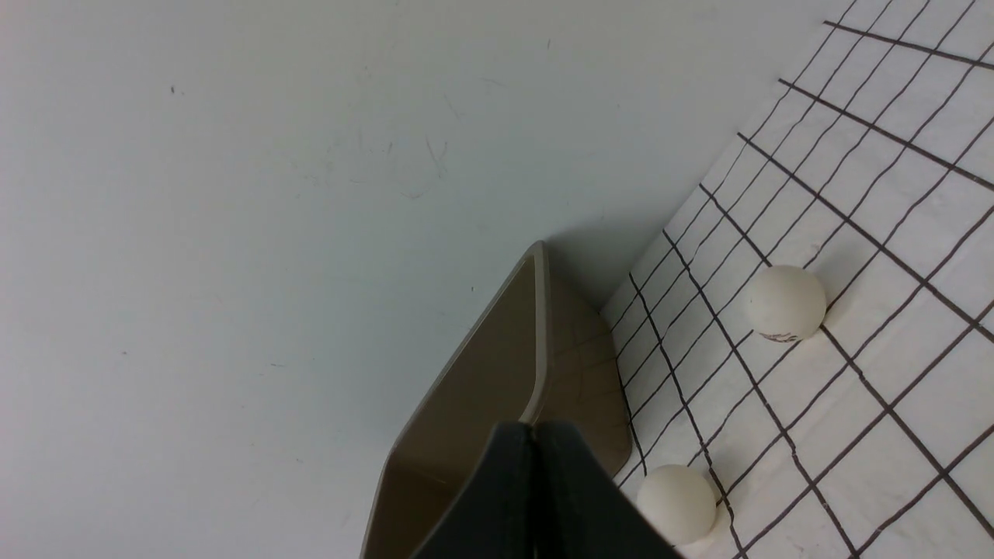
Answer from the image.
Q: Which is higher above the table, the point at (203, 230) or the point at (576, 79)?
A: The point at (203, 230) is higher.
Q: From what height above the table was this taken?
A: It's 23.5 centimeters up.
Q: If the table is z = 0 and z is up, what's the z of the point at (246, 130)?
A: It's 33.3 centimeters up.
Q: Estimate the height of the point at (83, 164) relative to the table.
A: Its height is 43.6 centimeters.
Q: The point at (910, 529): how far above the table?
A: Its height is 0.0 centimeters.
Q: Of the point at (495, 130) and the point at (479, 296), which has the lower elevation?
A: It's the point at (479, 296).
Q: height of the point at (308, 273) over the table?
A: It's 24.1 centimeters up.
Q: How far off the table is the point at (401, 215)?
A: Its height is 19.6 centimeters.
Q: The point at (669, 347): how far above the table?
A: Its height is 0.0 centimeters.
